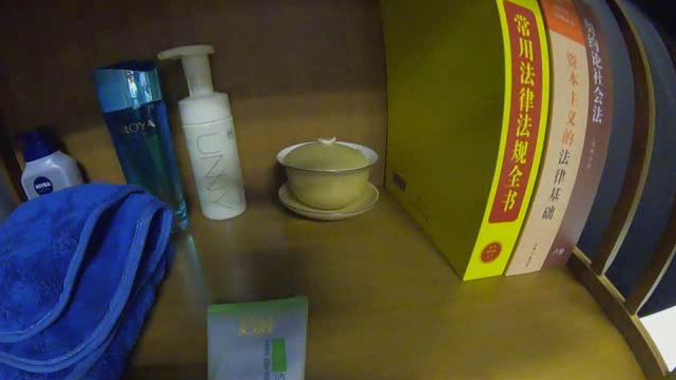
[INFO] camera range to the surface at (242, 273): 23 cm.
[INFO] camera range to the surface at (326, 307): 20 cm.
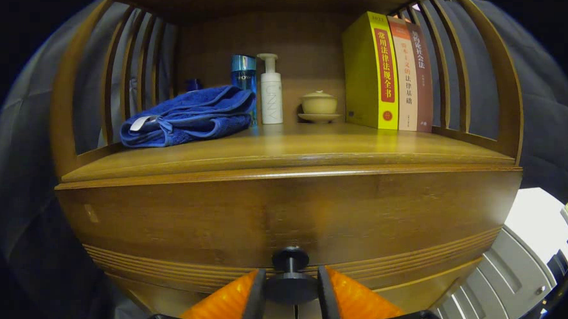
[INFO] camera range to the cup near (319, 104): 40 cm.
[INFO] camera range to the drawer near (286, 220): 13 cm.
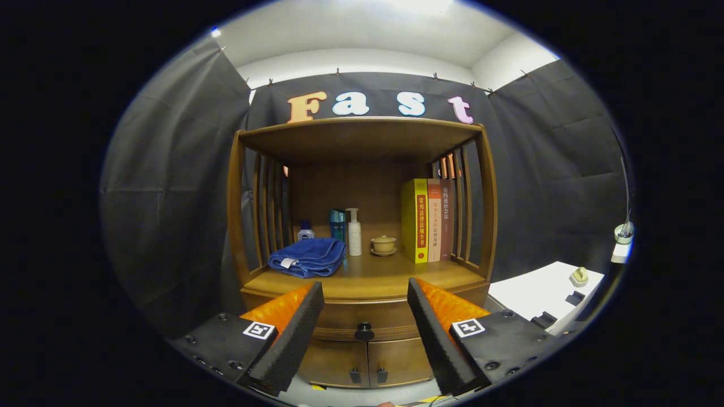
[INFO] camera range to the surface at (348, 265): 52 cm.
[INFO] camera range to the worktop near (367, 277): 42 cm.
